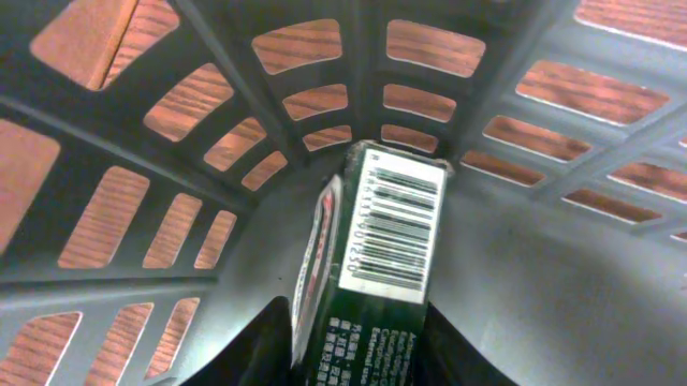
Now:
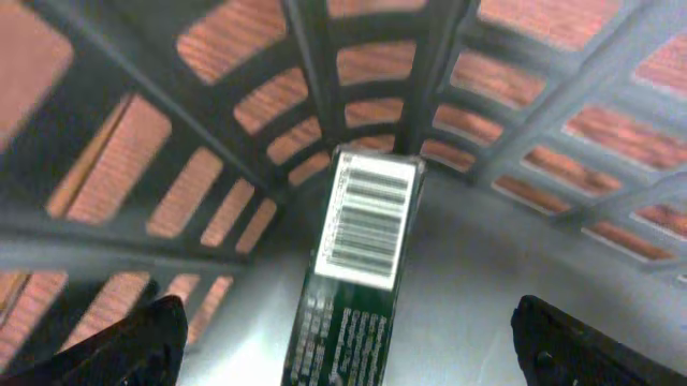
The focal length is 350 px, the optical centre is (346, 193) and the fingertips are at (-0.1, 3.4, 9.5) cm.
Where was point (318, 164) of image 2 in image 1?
[278, 164]
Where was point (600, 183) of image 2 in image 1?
[571, 147]
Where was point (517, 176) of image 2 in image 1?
[485, 151]
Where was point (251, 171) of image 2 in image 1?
[192, 183]
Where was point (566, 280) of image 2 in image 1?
[555, 254]
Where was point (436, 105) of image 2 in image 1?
[381, 86]
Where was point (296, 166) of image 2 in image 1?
[250, 170]
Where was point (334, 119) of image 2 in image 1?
[276, 114]
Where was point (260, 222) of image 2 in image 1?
[221, 235]
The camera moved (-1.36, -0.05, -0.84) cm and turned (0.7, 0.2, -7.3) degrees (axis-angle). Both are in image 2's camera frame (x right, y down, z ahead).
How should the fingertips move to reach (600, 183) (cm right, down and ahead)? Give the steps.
In image 1: (571, 147)
Lens distortion: small
Corrected for the turn = (571, 147) rotated by (-0.7, -0.2, 7.3) degrees = (573, 180)
Shift in x = 573 - 600 = -27 px
Pixels from centre = 573 - 346 = 227 px
Depth = (focal length * move right - pixels from centre * move ahead) / shift = (350 * (-1.36) - 227 * (-0.84)) / (-27) = (-476 - (-190.68)) / (-27) = -285.32 / (-27) = 10.6 cm
Right of the camera = (x - centre x) * depth / focal length = (600 - 346) * 10.6 / 350 = 7.7 cm
Down from the camera = (y - centre y) * depth / focal length = (183 - 193) * 10.6 / 350 = -0.3 cm
Offset = (right, down, depth) - fingertips = (7.7, -0.3, 10.6) - (-0.1, 3.4, 9.5) = (7.8, -3.7, 1.1) cm
If I closed now, would that point be between the fingertips? no
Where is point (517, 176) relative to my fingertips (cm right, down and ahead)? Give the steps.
In image 1: (485, 151)
Lens distortion: small
Corrected for the turn = (485, 151) rotated by (-0.7, -0.2, 7.3) degrees = (487, 173)
Shift in x = 487 - 517 = -30 px
Pixels from centre = 487 - 346 = 141 px
Depth = (focal length * move right - pixels from centre * move ahead) / shift = (350 * (-1.36) - 141 * (-0.84)) / (-30) = (-476 - (-118.44)) / (-30) = -357.56 / (-30) = 11.9 cm
Right of the camera = (x - centre x) * depth / focal length = (517 - 346) * 11.9 / 350 = 5.8 cm
Down from the camera = (y - centre y) * depth / focal length = (176 - 193) * 11.9 / 350 = -0.6 cm
Offset = (right, down, depth) - fingertips = (5.8, -0.6, 11.9) - (-0.1, 3.4, 9.5) = (5.9, -4.0, 2.4) cm
If I closed now, would that point be between the fingertips? no
